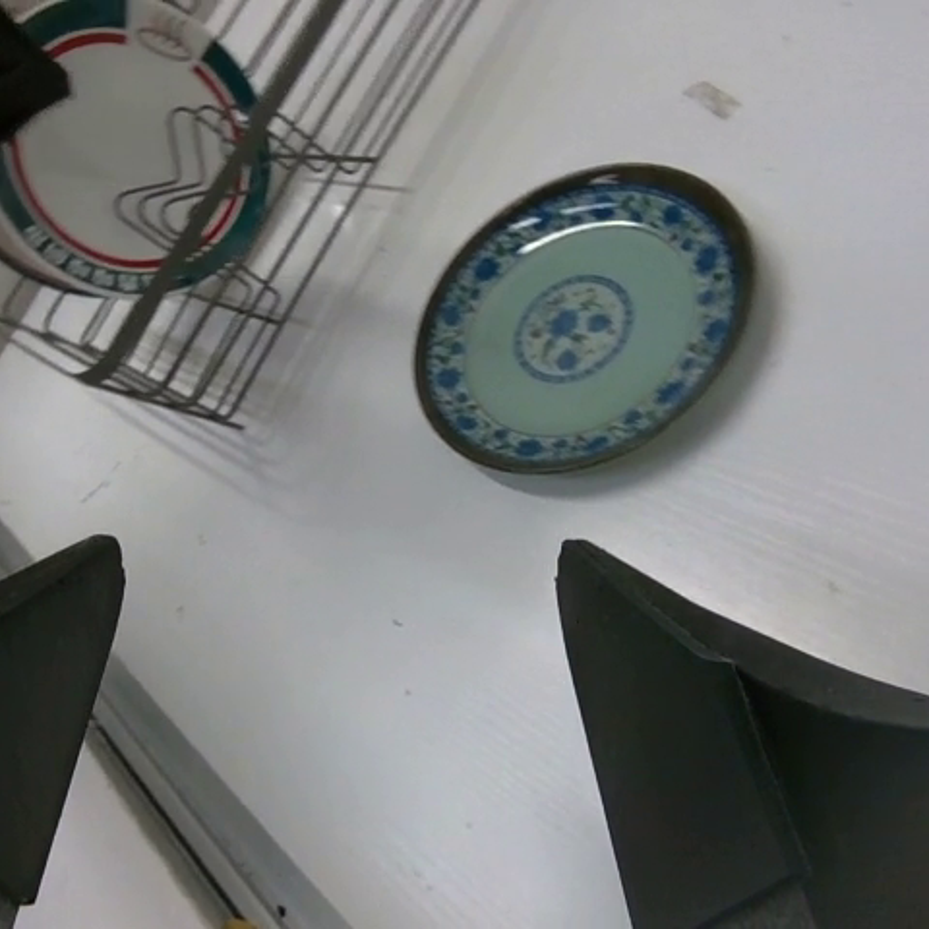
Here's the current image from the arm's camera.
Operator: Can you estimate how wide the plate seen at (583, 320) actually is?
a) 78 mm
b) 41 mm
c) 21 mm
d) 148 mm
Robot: d
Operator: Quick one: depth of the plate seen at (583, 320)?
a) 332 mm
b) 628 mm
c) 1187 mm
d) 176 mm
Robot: a
